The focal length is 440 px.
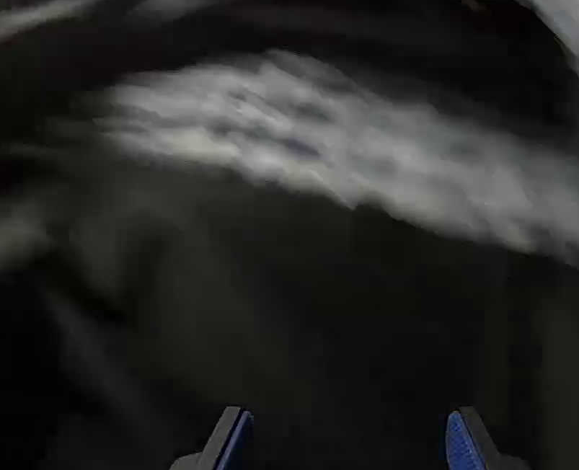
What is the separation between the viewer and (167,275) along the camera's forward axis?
0.184 metres

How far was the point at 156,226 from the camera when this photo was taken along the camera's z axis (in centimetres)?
19.5

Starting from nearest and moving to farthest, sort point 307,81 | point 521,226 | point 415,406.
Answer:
1. point 415,406
2. point 521,226
3. point 307,81

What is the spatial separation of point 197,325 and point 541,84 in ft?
0.750

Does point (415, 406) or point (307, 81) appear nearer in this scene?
point (415, 406)

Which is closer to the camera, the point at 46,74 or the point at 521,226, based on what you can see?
the point at 521,226

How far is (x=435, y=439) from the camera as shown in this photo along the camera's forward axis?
5.86 inches

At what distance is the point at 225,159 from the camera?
0.696 ft

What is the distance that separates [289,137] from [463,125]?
0.089m

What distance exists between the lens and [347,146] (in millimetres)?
210

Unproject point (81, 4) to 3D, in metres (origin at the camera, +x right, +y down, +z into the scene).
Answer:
(-0.154, -0.172, 0.270)

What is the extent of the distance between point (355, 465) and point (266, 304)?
7.1 cm

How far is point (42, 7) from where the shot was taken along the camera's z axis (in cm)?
28.4

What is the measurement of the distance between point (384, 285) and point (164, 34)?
7.58 inches

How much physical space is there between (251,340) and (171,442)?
0.050 metres

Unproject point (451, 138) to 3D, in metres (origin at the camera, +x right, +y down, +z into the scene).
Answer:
(0.080, -0.051, 0.212)

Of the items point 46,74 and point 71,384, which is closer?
point 71,384

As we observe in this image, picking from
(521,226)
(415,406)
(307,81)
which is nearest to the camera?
(415,406)

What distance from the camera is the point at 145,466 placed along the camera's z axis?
5.74 inches

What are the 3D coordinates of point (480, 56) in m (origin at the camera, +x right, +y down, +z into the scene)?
(0.108, -0.110, 0.234)

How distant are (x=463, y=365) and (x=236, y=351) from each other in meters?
0.090

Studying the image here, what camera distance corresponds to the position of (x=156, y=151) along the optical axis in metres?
0.218

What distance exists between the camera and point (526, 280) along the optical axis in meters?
0.177
